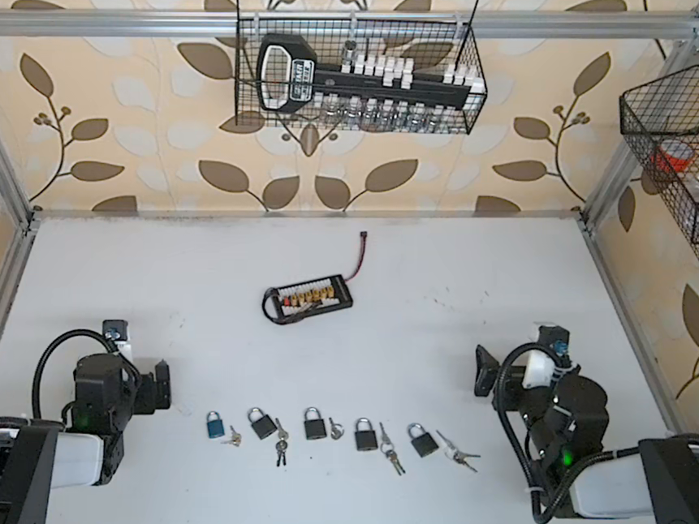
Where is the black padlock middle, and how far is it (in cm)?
(366, 439), 92.1 cm
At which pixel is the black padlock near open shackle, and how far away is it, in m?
(314, 428), 0.935 m
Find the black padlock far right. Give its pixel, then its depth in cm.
(424, 443), 91.9 cm
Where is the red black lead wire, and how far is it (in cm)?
(364, 234), 119.4 cm
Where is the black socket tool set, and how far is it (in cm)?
(290, 77), 86.4 cm
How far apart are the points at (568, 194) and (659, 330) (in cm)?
32.2
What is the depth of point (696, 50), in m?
0.938
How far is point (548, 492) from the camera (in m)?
0.704
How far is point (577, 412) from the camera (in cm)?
69.5
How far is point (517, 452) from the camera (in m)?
0.731
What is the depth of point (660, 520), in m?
0.501
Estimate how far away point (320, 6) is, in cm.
93.0
